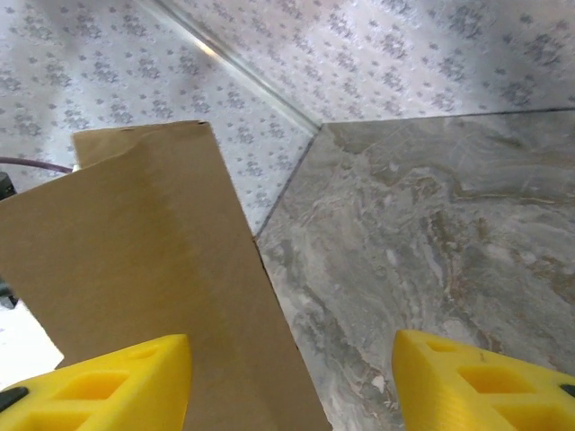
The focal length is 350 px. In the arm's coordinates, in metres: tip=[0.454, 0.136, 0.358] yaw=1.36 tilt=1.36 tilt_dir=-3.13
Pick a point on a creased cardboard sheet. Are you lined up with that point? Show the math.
Creased cardboard sheet: at (154, 260)
Where the gripper would land, going straight down: below the image
Gap right in the image: about -0.010 m
Gap up in the image: about 0.015 m
Image right, in the arm's axes = (cos(yaw), sin(yaw)) = (cos(1.36), sin(1.36)) = (0.209, 0.978)
Image up, in the arm's axes = (-sin(yaw), cos(yaw)) = (-0.978, 0.209)
Move = gap right * image right + gap up * image up = -0.010 * (0.209, 0.978) + 0.015 * (-0.978, 0.209) = (-0.017, -0.007) m
Target = tip + move = (0.454, 0.136) + (-0.017, -0.007) = (0.437, 0.129) m
Distance to move = sqrt((-0.017)^2 + (-0.007)^2) = 0.018 m
Lined up (within 0.02 m)? 0.018 < 0.02, so yes
